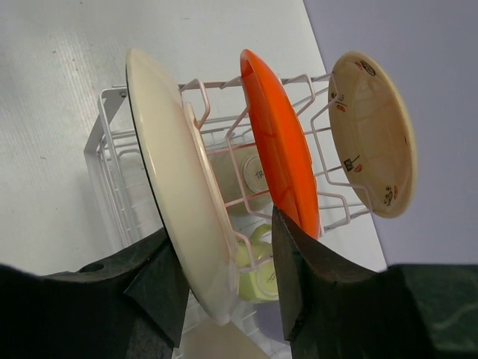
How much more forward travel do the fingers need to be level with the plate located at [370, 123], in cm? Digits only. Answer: 12.7
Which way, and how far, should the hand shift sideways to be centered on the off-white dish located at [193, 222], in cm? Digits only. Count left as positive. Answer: 1.5
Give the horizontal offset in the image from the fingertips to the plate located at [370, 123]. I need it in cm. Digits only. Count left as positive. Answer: -11.8
